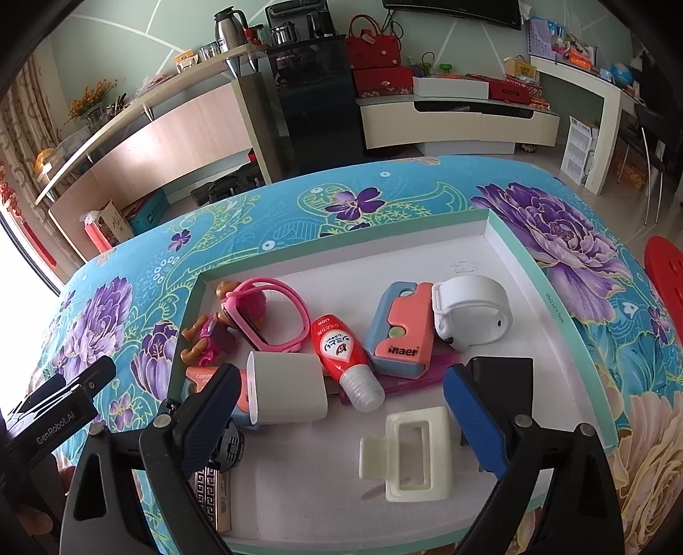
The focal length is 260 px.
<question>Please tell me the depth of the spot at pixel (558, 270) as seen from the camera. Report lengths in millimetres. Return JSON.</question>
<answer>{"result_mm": 185}</answer>
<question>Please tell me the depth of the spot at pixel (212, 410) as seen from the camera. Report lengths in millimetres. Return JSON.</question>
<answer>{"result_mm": 79}</answer>
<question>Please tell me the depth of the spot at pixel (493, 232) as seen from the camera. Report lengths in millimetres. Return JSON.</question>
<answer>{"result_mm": 213}</answer>
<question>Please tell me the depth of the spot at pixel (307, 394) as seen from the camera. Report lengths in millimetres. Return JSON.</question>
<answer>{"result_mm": 139}</answer>
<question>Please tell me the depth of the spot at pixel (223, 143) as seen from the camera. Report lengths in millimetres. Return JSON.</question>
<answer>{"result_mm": 1115}</answer>
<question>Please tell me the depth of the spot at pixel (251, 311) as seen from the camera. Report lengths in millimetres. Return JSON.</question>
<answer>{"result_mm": 188}</answer>
